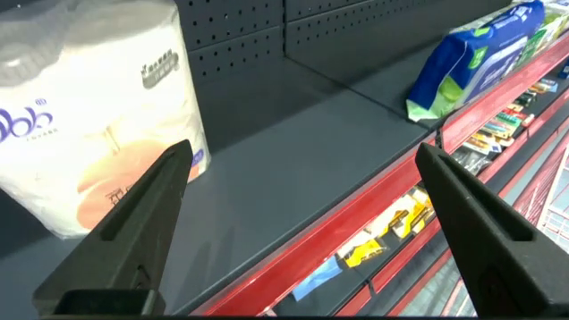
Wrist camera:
Tell me the distance between the spot at pixel x=212, y=67 and the spot at pixel x=254, y=147.
A. 18.9 centimetres B. 8.7 centimetres
=> A
Quick one: depth of the spot at pixel x=212, y=67?
A. 100.2 centimetres B. 46.0 centimetres
=> B
Between the spot at pixel x=151, y=46 and the spot at pixel x=159, y=131, which is nearer the lens?
A. the spot at pixel x=151, y=46 B. the spot at pixel x=159, y=131
=> A
From this vantage point, how far off is the spot at pixel x=378, y=43?
A. 37.2 centimetres B. 56.8 centimetres C. 132.2 centimetres D. 86.7 centimetres
=> B
i need the depth for the spot at pixel x=254, y=147
A. 34.7 centimetres B. 50.7 centimetres C. 23.8 centimetres
=> A
What depth would a depth sensor at the camera report for the spot at pixel x=325, y=220?
A. 16.3 centimetres B. 9.6 centimetres C. 46.8 centimetres D. 27.6 centimetres
=> D
Estimate the distance from the camera to the spot at pixel x=417, y=55.
A. 10.9 centimetres B. 23.7 centimetres C. 51.6 centimetres D. 112.2 centimetres
=> C
